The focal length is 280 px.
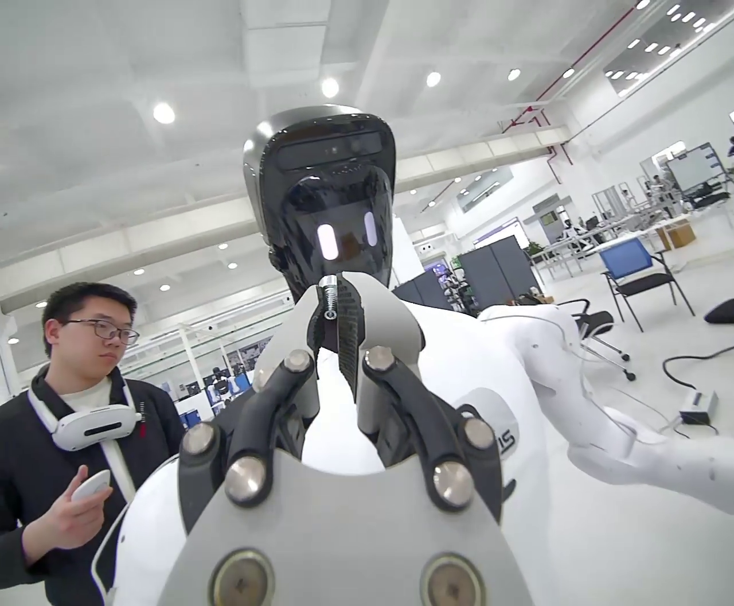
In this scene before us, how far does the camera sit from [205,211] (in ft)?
16.06

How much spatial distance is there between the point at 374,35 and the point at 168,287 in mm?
6133

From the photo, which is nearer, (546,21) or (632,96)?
(546,21)

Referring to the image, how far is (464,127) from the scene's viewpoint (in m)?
5.96

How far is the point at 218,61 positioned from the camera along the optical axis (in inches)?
131.96

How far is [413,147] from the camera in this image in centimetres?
605.3

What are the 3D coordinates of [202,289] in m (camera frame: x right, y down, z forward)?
(-3.365, -0.099, 6.282)

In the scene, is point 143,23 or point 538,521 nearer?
point 538,521

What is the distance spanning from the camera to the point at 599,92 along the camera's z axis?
5.18 m

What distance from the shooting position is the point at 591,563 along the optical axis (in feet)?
3.03

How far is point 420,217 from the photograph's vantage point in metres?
7.01

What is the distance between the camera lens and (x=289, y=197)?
0.26m

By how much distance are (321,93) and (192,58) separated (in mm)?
1826

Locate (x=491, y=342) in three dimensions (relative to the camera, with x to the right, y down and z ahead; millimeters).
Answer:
(160, 56, 309)

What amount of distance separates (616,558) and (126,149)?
599.7cm

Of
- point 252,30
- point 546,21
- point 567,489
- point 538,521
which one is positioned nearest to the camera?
point 538,521

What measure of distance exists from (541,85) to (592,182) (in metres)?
2.38
